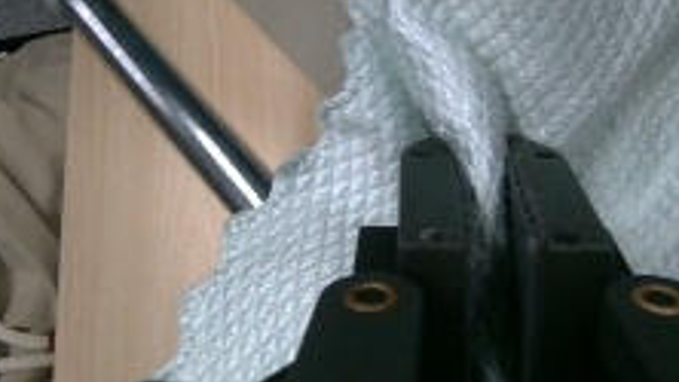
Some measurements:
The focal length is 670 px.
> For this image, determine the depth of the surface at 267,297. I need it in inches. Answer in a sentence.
Looking through the camera, the surface at 267,297 is about 4.9 inches away.
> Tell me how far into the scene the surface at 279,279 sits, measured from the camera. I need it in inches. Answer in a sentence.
The picture puts the surface at 279,279 at a depth of 5.0 inches.
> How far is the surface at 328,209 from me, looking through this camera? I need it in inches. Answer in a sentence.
The surface at 328,209 has a depth from the camera of 5.2 inches.
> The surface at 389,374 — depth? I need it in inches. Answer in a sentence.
The camera is separated from the surface at 389,374 by 2.4 inches.
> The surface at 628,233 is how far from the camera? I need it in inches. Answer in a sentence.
Relative to the camera, the surface at 628,233 sits at a depth of 5.2 inches.
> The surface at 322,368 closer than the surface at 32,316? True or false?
true
